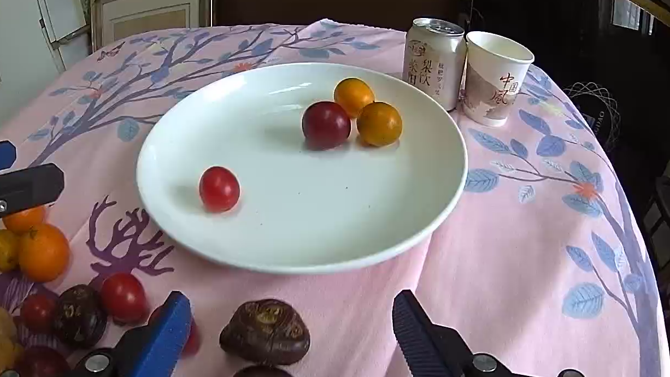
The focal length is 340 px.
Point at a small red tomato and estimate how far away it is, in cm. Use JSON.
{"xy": [219, 187], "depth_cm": 21.9}
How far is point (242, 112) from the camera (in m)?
0.319
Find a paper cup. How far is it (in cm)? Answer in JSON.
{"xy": [498, 64], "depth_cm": 24.2}
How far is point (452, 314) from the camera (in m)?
0.173
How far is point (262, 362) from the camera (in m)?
0.150
